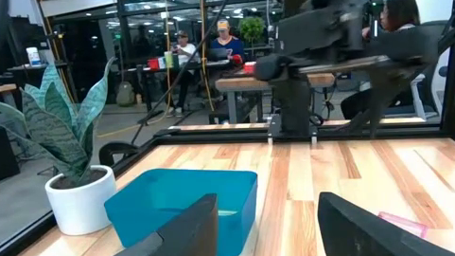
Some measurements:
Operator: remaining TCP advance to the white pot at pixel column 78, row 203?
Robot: 28.8 cm ahead.
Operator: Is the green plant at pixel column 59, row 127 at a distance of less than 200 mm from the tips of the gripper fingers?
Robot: No
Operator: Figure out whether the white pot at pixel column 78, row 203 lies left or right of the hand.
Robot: The white pot at pixel column 78, row 203? left.
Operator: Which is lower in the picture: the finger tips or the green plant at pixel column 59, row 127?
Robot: The finger tips are lower in the picture.
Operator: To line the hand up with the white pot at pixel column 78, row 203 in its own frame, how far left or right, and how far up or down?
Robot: In the end effector's frame, pointing the fingers straight at the white pot at pixel column 78, row 203 calls for a shift of 24.8 cm left and 16.0 cm down.
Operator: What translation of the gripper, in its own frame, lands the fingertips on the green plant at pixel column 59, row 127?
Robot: It's 24.7 cm left, 4.6 cm down and 28.0 cm forward in the gripper's frame.
